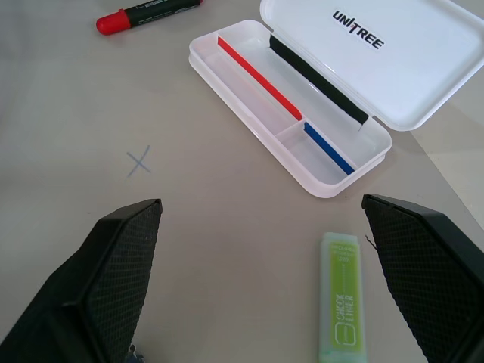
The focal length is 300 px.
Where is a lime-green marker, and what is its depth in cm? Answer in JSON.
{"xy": [343, 305], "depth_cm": 17.9}
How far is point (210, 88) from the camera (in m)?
0.282
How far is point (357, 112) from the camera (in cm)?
26.9
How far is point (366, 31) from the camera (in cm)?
24.9
